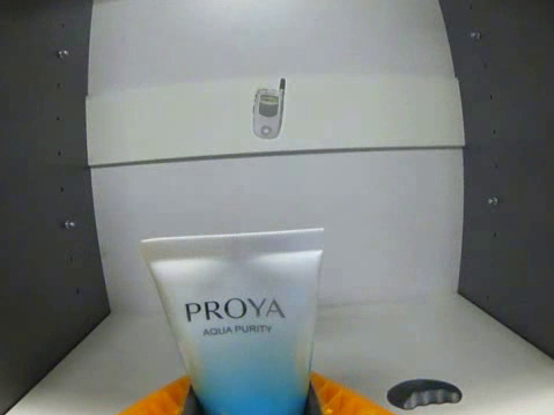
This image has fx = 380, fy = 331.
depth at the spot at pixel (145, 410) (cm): 10.2
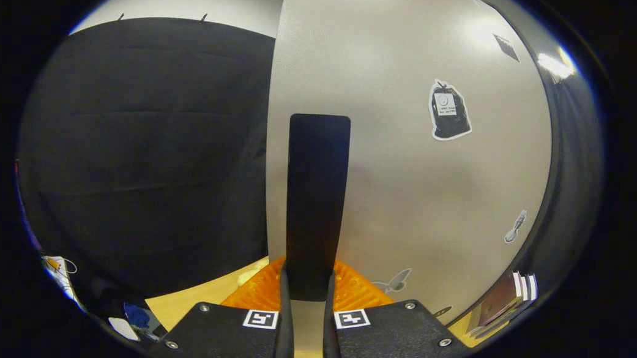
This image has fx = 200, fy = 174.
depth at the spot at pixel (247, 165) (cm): 103.4
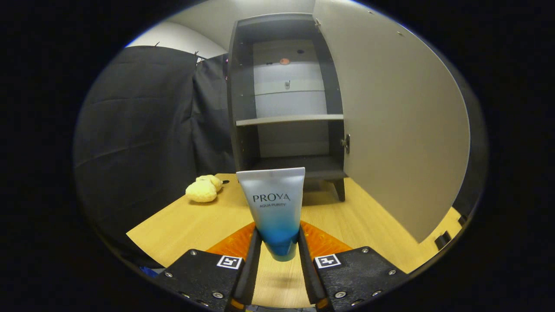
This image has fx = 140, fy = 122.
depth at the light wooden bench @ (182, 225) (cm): 33.2
